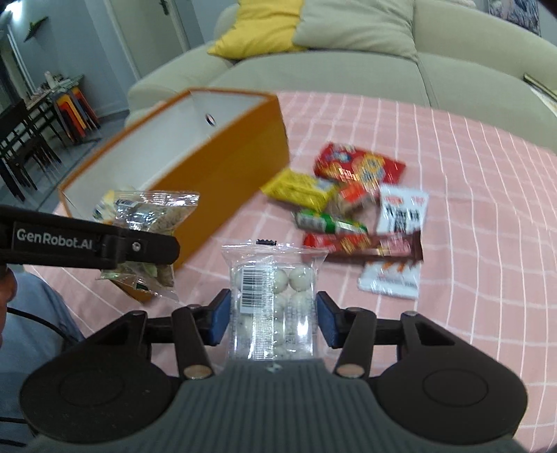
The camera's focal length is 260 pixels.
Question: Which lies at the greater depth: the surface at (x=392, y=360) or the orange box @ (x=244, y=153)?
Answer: The orange box @ (x=244, y=153).

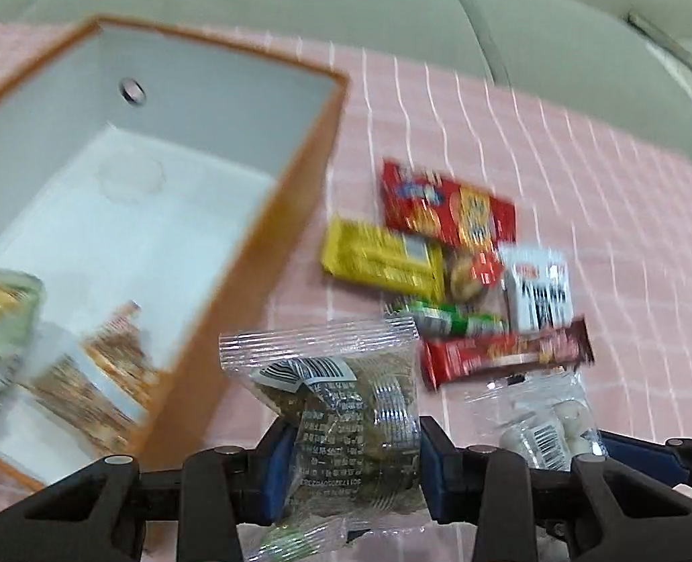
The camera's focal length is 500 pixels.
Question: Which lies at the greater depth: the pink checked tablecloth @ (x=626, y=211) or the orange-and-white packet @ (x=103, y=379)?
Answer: The pink checked tablecloth.

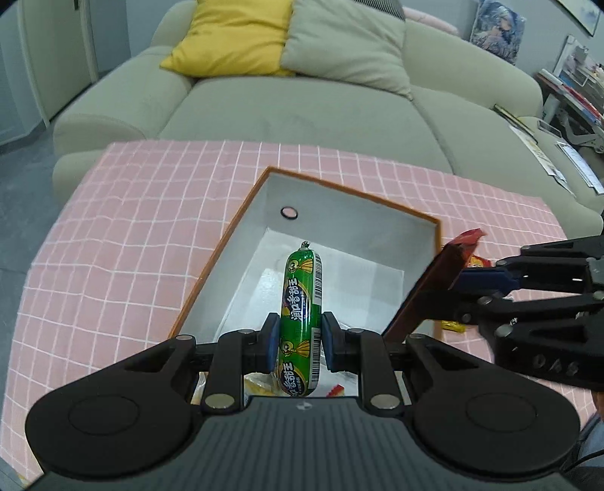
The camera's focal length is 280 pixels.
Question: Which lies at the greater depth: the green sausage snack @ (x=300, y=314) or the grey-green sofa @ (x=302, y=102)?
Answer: The grey-green sofa.

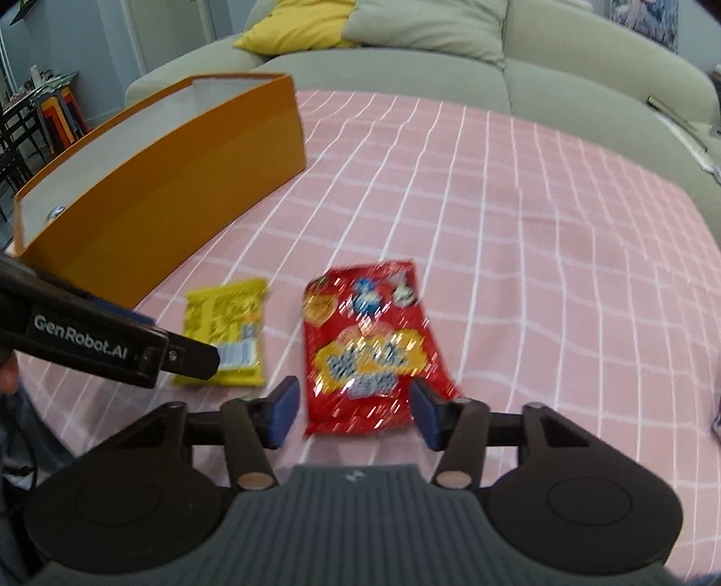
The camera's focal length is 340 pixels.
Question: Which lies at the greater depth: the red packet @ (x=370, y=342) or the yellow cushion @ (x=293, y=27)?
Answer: The yellow cushion.

